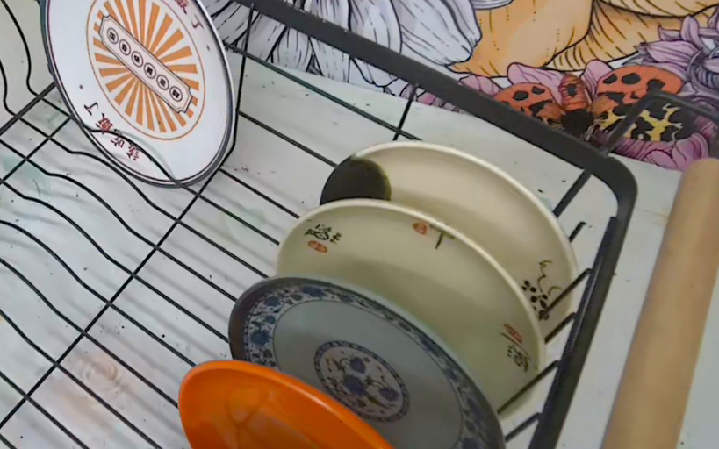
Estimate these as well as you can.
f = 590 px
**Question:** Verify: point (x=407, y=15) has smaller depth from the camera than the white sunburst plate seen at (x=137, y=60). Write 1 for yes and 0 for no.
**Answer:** 0

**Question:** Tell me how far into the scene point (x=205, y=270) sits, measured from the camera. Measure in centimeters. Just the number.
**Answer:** 42.9

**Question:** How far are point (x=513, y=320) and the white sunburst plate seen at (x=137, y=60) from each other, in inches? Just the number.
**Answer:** 11.6

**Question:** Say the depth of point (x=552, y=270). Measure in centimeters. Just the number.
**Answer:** 33.5

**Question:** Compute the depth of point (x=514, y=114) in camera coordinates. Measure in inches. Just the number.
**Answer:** 13.8

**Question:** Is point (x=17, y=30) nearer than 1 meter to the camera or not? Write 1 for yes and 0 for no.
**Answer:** 1

